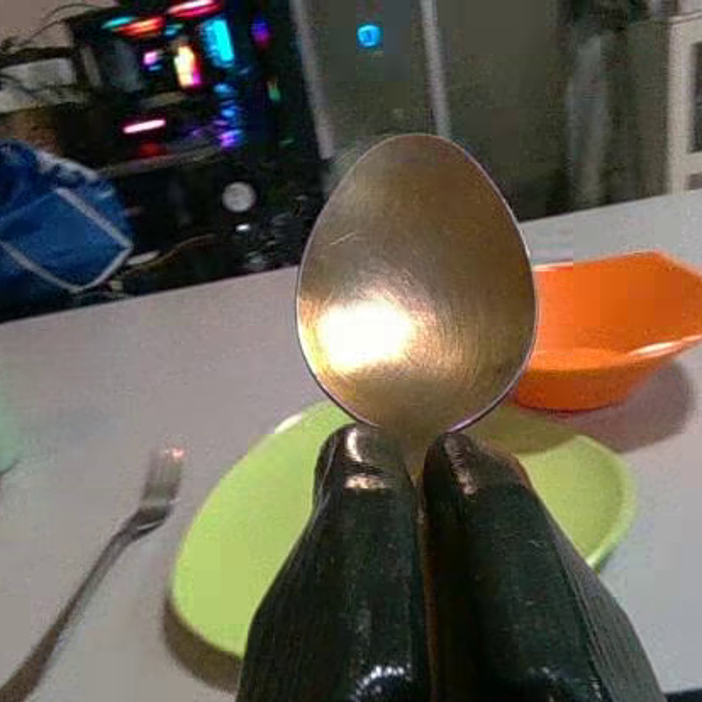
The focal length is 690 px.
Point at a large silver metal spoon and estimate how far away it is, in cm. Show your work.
Position in the image: (414, 280)
Edge pixels: (303, 252), (535, 319)
Size in pixels = √((535 − 303)² + (319 − 252)²) = 241 px
Actual size ≈ 4.3 cm
Depth = focal length × actual size ÷ size in pixels = 690 × 4.3 ÷ 241 = 12.3 cm
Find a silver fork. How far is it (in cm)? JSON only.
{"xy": [94, 577], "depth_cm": 37.0}
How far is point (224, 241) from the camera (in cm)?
112.0
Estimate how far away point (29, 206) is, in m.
0.955
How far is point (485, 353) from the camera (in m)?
0.119
